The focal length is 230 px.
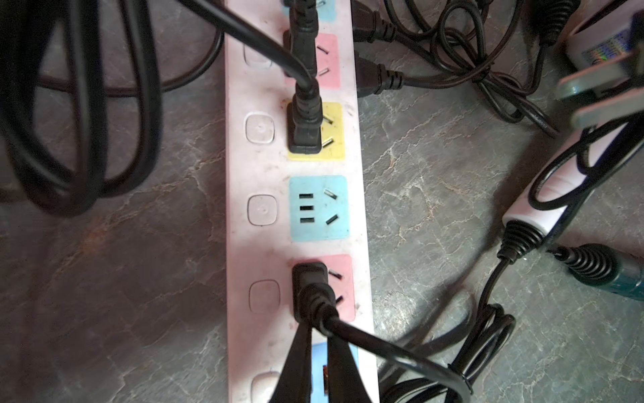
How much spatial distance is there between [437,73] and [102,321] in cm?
28.3

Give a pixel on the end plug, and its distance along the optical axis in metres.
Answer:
(309, 286), 0.107 metres

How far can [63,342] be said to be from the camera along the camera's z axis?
0.120 m

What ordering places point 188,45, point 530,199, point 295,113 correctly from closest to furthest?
point 295,113, point 188,45, point 530,199

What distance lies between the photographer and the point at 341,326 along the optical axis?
0.078 metres

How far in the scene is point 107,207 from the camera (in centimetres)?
13.1

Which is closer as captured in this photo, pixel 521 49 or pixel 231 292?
pixel 231 292

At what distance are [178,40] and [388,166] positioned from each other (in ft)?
0.545

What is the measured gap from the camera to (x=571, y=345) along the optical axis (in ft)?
0.628

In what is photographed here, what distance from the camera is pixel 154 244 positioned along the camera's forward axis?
0.134m

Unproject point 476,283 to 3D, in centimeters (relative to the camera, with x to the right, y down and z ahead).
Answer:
(12.4, 6.2, 17.8)

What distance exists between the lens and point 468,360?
5.54 inches

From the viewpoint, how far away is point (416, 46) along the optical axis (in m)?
0.187

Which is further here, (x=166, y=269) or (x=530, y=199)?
(x=530, y=199)

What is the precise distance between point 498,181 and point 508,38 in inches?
4.66

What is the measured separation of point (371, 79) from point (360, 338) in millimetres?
144

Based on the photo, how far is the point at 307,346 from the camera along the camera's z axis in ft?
0.251

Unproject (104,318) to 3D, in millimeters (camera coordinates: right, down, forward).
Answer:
(-119, 61, 125)
